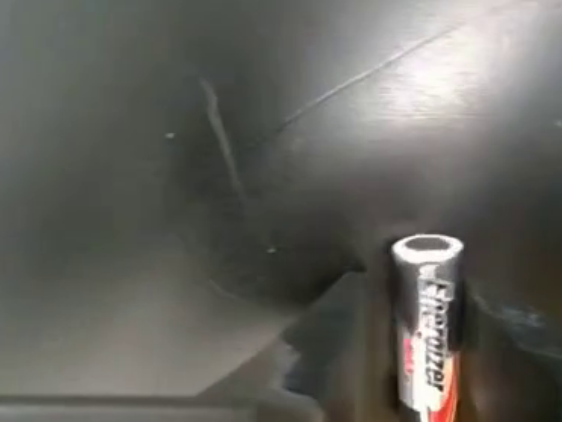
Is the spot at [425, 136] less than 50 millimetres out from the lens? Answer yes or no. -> No.
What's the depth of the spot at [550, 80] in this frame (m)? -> 0.089 metres.
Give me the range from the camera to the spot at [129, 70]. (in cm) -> 8.6 centimetres.
